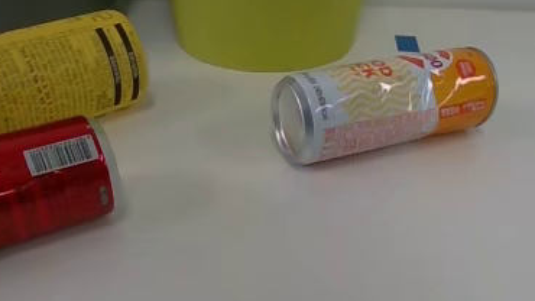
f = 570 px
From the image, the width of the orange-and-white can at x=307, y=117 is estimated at 2.0 in.
